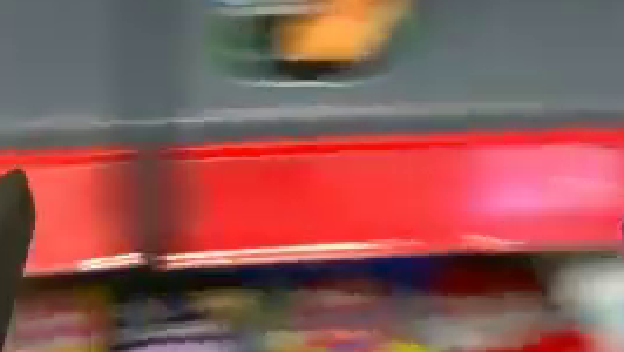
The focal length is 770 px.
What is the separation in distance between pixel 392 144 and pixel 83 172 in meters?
0.09

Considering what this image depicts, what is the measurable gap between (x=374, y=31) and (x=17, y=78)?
11.4 cm

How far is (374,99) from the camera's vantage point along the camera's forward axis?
245 mm

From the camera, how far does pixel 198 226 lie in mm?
233

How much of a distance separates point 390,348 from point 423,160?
39.0 centimetres

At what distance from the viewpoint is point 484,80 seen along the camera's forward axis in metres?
0.26

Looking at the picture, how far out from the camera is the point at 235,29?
23.9cm

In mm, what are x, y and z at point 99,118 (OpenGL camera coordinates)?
(-64, 17, -228)

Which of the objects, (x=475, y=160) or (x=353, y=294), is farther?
(x=353, y=294)

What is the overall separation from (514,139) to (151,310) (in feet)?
1.45

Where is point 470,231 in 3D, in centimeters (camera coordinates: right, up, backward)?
(5.1, -1.8, -25.3)

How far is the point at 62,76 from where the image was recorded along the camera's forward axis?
243 millimetres

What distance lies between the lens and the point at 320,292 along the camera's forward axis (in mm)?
634

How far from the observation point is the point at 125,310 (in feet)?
2.04

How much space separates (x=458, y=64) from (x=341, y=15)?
5.2cm

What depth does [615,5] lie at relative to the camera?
1.013 ft

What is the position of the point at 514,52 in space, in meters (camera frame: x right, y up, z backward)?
(0.070, 0.043, -0.275)

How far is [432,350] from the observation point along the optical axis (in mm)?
606

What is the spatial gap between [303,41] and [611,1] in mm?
142
